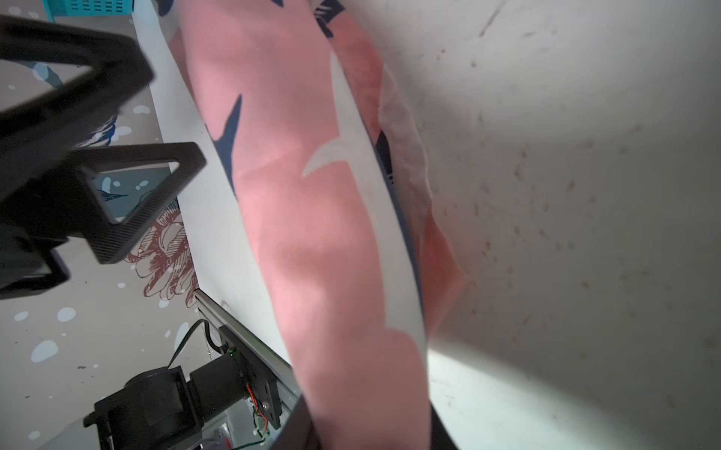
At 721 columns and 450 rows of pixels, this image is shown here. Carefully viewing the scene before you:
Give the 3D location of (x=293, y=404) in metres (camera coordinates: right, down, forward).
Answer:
(-0.071, 0.180, 0.269)

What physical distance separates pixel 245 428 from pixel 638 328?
0.497 m

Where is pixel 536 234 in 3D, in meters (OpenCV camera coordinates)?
(0.056, 0.003, 0.080)

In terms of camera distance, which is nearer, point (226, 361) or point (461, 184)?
point (461, 184)

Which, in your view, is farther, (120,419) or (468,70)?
(120,419)

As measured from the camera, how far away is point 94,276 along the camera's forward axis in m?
0.475

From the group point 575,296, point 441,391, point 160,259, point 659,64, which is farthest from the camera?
point 160,259

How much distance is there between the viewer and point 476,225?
0.092 meters

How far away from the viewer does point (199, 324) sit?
21.88 inches

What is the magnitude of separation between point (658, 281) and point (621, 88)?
0.046 m

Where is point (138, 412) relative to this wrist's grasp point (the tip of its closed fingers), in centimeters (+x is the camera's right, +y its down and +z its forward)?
(-23.9, 13.9, 17.5)

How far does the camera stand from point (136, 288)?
0.516m

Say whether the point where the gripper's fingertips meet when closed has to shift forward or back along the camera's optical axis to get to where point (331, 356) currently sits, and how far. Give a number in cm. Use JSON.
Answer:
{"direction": "back", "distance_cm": 2.7}

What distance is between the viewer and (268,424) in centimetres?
35.0

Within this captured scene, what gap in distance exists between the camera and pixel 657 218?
6.1cm

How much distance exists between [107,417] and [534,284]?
396 mm

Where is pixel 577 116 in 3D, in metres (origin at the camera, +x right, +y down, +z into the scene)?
(0.058, -0.027, 0.067)

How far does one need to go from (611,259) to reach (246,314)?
35.3 centimetres

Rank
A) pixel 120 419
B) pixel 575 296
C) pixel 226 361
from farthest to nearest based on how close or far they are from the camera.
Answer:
1. pixel 226 361
2. pixel 120 419
3. pixel 575 296

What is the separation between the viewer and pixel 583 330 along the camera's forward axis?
0.253 ft

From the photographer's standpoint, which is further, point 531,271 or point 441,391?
point 441,391

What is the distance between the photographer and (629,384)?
7.2cm

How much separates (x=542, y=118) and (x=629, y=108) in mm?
17

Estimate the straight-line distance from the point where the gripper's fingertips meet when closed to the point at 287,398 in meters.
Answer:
0.238

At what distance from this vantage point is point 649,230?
6.3 centimetres

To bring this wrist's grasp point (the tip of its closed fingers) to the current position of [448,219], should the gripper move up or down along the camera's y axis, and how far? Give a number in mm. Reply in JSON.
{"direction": "up", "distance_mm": 52}

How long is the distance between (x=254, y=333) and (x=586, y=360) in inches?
13.15
